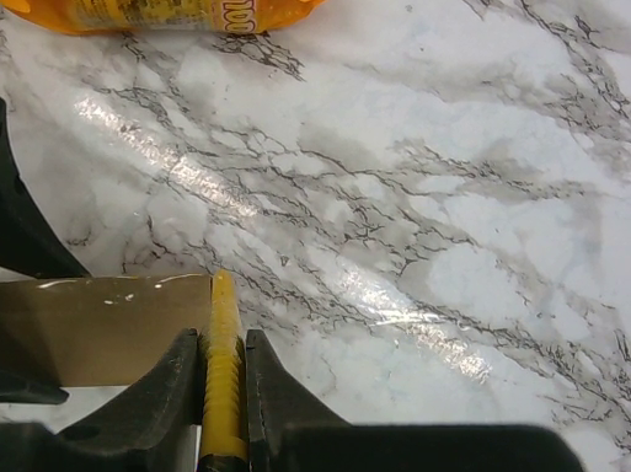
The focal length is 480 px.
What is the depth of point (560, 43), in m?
0.30
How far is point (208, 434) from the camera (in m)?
0.10
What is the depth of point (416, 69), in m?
0.31
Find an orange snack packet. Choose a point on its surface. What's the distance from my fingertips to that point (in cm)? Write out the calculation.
Where the fingertips would meet: at (224, 341), depth ≈ 14.9 cm
Orange snack packet: at (64, 5), depth ≈ 28.5 cm
Ahead = object depth - fingertip depth = 28.5 - 14.9 = 13.6 cm
Right of the fingertips ≈ -10.1 cm
Down from the fingertips ≈ -18.2 cm
Total distance = √(ahead² + right² + down²) = √(13.6² + (-10.1)² + (-18.2)²) = 24.9 cm
